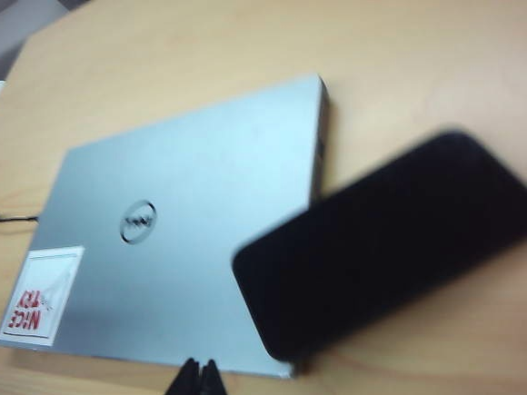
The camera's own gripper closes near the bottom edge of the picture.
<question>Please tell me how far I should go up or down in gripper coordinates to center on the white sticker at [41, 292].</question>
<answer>18.5 centimetres down</answer>
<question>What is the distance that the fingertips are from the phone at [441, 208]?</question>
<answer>~18.9 centimetres</answer>
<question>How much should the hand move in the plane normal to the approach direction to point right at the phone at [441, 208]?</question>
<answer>11.9 centimetres right and 3.7 centimetres down</answer>
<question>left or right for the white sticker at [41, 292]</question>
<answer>left</answer>
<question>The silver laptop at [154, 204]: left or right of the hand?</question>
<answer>left</answer>
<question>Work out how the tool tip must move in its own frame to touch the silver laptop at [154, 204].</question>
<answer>7.2 centimetres left, 9.7 centimetres down and 24.8 centimetres forward</answer>
